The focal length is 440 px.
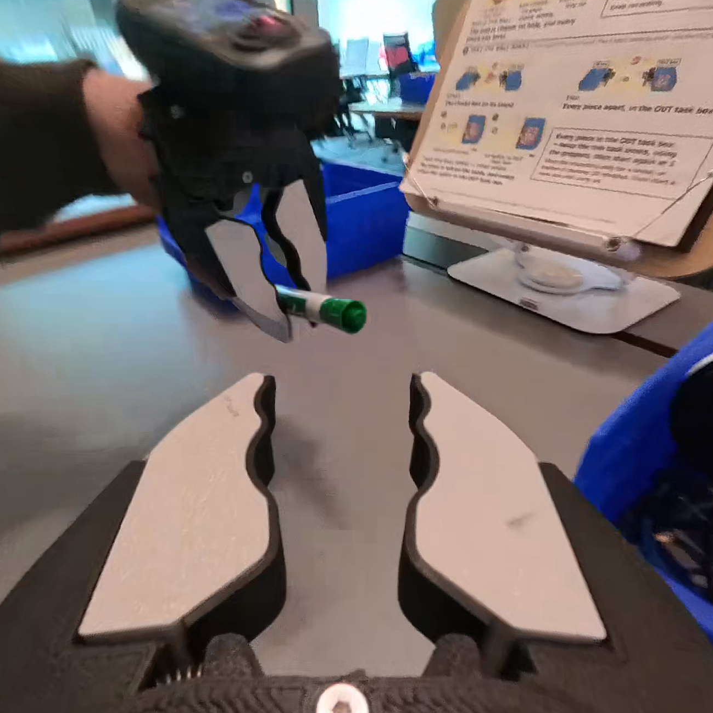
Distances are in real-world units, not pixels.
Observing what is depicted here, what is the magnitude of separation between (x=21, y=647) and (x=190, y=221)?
0.217 metres

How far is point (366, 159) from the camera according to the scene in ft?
15.968

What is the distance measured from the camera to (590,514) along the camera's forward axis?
0.079 metres

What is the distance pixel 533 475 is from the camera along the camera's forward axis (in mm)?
88

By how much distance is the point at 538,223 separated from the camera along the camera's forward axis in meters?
0.423

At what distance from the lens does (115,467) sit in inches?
12.59

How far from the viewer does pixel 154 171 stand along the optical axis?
24.9 centimetres

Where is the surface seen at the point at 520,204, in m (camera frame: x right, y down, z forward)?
(0.154, -0.138, 0.444)

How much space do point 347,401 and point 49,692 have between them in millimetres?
334

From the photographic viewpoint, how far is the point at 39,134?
243mm

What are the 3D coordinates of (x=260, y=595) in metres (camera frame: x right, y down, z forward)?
(-0.016, 0.039, 0.067)

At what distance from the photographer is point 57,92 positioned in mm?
242

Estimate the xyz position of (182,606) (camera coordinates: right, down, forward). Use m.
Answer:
(-0.026, 0.037, 0.060)

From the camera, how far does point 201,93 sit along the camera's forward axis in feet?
0.604
